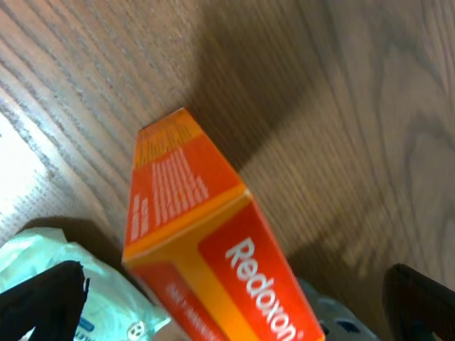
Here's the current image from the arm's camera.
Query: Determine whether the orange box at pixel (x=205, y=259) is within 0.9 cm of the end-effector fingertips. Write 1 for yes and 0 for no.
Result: 0
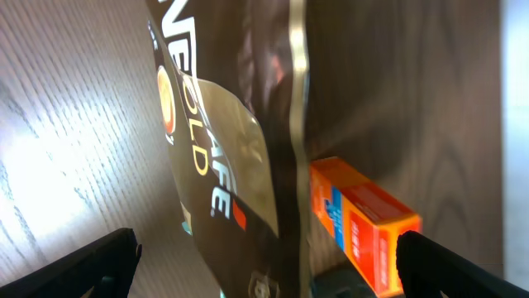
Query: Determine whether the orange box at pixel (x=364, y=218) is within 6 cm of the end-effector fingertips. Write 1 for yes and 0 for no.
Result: 0
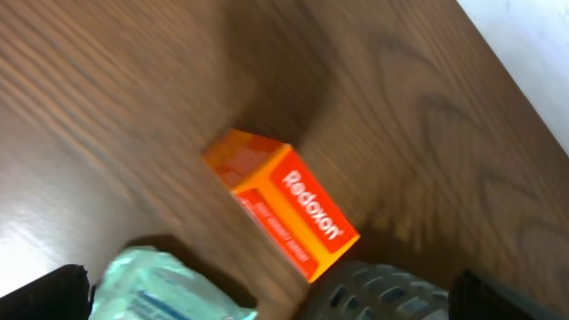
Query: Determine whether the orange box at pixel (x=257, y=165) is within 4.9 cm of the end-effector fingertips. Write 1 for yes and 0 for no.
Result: 0
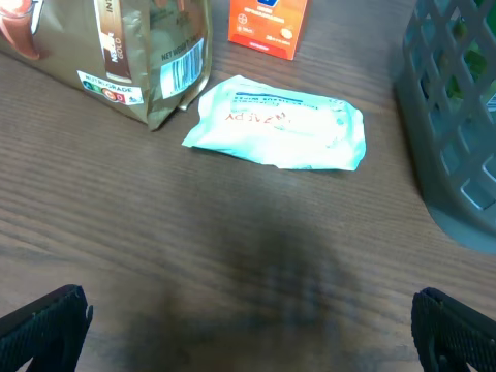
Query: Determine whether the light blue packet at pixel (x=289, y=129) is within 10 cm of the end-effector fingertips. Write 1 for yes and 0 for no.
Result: 0
